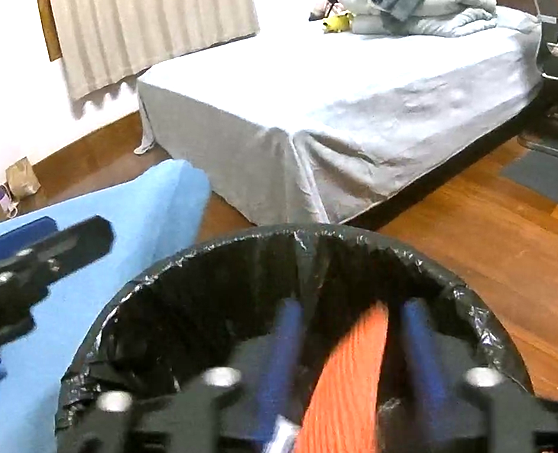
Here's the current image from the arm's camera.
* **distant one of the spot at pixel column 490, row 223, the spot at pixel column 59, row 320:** spot at pixel column 490, row 223
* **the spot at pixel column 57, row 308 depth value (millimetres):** 356
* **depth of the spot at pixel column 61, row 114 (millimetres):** 2197
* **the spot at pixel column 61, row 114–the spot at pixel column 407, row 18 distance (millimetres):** 2317
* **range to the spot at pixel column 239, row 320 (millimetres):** 366
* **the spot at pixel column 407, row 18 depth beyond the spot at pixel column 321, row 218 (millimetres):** 497
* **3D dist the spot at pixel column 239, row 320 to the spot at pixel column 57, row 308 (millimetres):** 219
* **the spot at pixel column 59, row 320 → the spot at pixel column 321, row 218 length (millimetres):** 645
